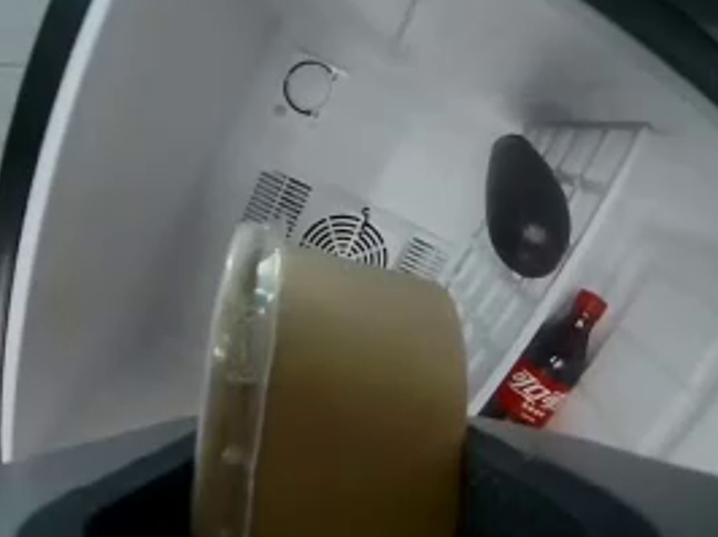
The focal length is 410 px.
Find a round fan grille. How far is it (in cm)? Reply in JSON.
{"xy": [336, 233], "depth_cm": 35.6}
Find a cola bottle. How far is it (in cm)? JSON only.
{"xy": [551, 362], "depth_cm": 32.9}
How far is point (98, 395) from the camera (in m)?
0.294
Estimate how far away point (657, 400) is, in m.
0.252
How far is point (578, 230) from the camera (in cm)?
18.8
